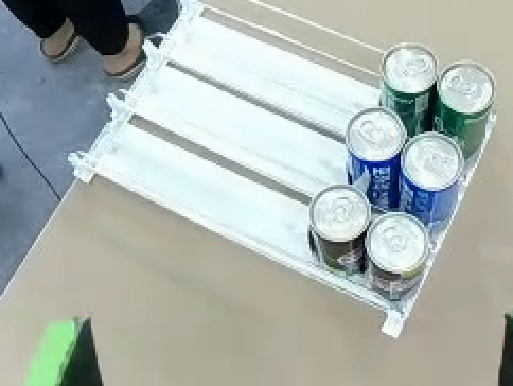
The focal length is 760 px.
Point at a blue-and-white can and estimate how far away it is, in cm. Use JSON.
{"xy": [433, 158], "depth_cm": 62.3}
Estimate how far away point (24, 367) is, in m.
0.702
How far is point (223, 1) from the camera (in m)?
0.892
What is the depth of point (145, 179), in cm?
78.3
